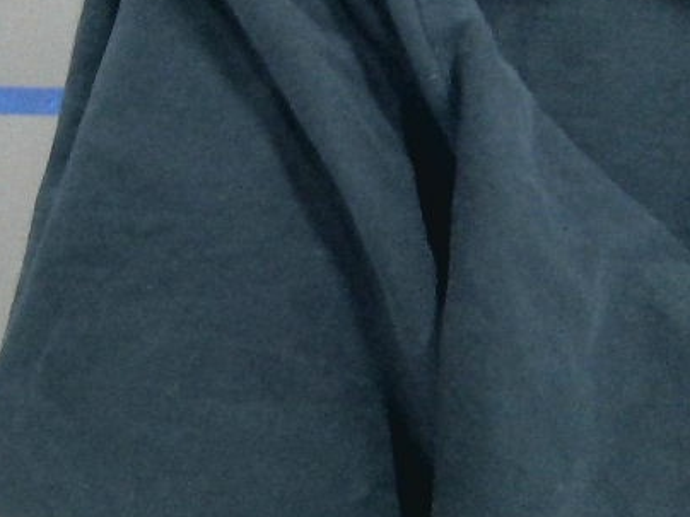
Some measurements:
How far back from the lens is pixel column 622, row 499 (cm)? That's 22 cm.
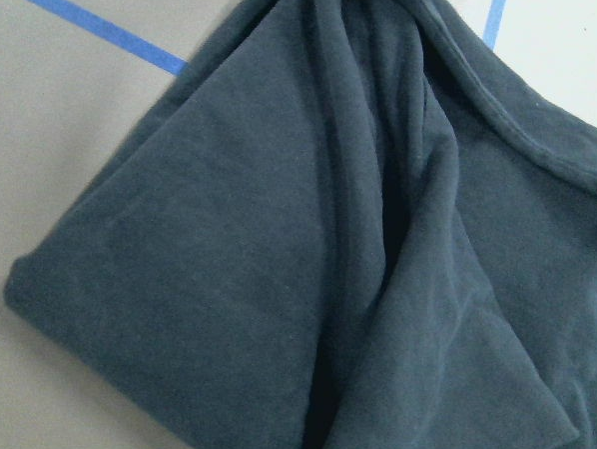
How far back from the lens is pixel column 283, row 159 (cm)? That's 22 cm.
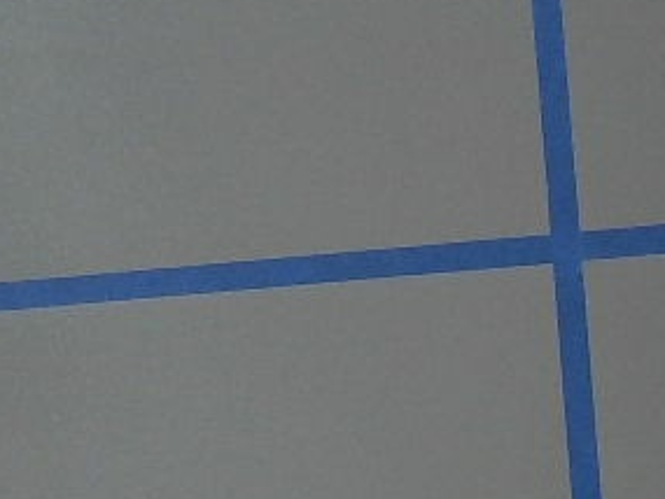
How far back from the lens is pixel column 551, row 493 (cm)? That's 36 cm.
